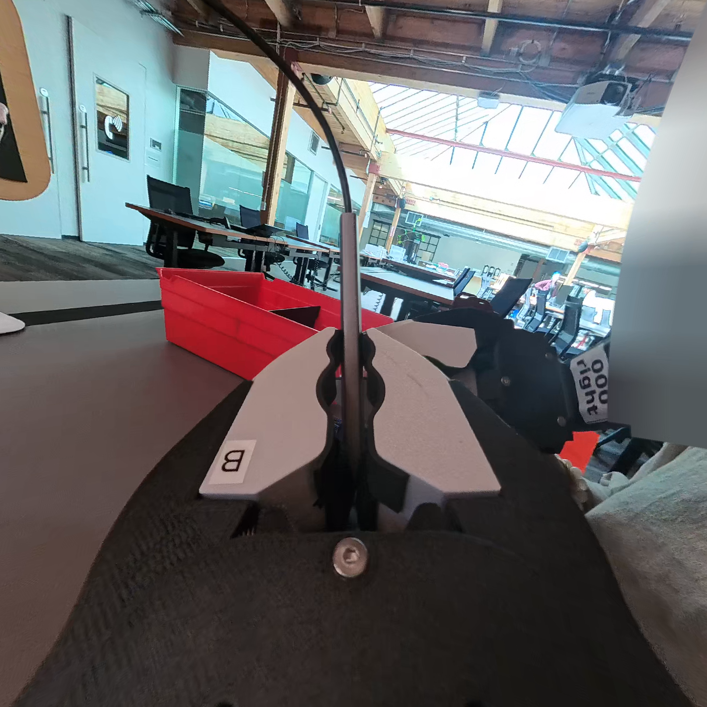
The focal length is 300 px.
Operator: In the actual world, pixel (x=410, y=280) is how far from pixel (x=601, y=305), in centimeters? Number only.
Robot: 392.1
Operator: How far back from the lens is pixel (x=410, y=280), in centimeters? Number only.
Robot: 227.4
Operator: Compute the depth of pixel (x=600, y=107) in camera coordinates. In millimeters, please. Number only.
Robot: 2721
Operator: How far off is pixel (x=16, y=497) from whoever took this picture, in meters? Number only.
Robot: 0.183
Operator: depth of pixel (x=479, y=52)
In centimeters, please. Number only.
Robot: 335.9
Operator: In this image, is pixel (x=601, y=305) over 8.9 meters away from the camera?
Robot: nope
